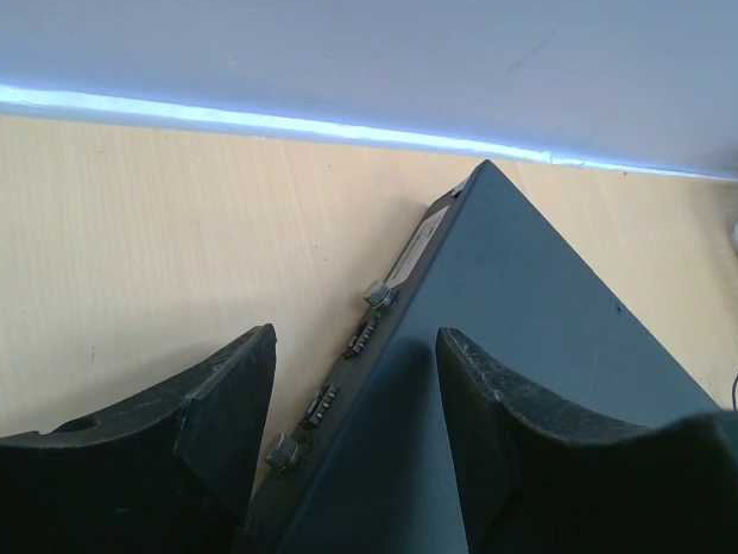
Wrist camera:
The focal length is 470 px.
1. Could you estimate how far pixel (269, 18) is from the camera? (Unit: centimetres)
16.1 cm.
2. Give the depth of pixel (550, 200) relative to the camera. (Unit: centimetres)
30.7 cm.
3. Please determine whether pixel (540, 321) is closer to the camera than pixel (407, 209). (Y/N)
Y.
4. How far away from the viewer does pixel (233, 365) sit? (Unit: centimetres)
10.9 cm.
5. Check whether pixel (559, 272) lies at a greater depth than pixel (71, 384). (Y/N)
Y.
